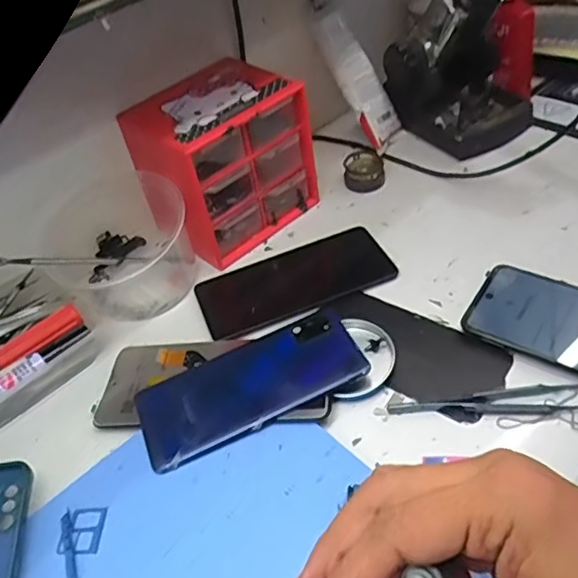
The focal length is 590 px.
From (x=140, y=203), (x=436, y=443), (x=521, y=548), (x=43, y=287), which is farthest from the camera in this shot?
(x=140, y=203)

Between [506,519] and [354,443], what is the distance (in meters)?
0.182

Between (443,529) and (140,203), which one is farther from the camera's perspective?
(140,203)

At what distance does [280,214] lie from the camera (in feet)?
1.857

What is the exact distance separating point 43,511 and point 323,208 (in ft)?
1.132

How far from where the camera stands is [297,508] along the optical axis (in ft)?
1.132

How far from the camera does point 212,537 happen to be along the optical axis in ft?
1.124

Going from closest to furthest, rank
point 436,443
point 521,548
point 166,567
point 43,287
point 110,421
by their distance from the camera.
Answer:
1. point 521,548
2. point 166,567
3. point 436,443
4. point 110,421
5. point 43,287

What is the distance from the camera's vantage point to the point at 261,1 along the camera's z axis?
24.27 inches

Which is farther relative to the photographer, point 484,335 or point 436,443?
point 484,335

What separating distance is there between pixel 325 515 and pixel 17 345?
0.860ft

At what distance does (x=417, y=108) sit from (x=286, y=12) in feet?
0.542

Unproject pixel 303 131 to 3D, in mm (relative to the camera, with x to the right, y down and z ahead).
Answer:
(13, -139, 520)

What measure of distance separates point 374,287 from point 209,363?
14.5 cm

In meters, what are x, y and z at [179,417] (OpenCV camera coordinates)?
(-0.073, 0.086, 0.396)

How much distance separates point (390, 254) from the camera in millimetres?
495

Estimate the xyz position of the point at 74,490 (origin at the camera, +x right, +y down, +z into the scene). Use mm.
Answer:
(-135, 127, 374)

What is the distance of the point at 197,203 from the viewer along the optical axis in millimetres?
473

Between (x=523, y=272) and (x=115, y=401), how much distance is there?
1.039ft

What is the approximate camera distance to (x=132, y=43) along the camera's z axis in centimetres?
52.0

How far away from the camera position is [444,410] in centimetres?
38.5

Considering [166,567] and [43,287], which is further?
[43,287]

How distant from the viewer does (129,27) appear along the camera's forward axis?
51.2 cm
